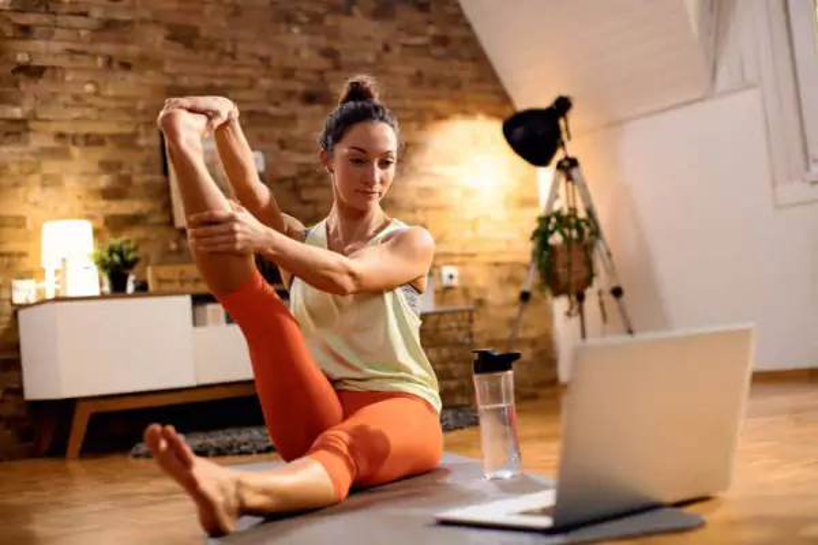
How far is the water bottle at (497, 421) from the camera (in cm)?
208.8
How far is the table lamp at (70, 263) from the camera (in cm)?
437.5
